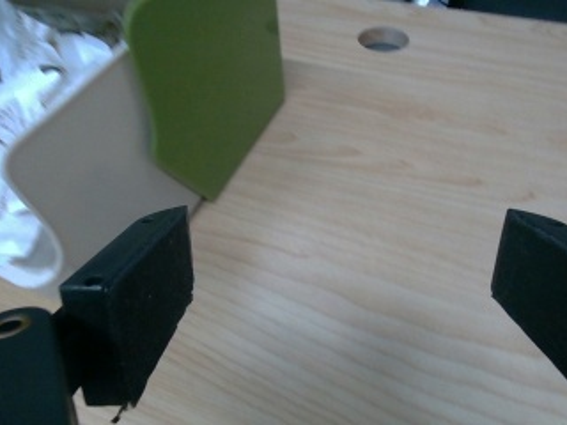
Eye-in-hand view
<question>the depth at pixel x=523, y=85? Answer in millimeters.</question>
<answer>about 310 mm</answer>
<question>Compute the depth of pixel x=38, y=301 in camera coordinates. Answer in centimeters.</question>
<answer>about 22.1 cm</answer>
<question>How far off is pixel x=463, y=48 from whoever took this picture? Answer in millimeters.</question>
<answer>about 351 mm</answer>
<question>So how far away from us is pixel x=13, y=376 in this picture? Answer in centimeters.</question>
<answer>about 5.2 cm</answer>
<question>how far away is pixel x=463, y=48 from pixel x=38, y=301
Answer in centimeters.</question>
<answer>about 39.0 cm</answer>
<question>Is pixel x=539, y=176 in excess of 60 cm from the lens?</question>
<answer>no</answer>
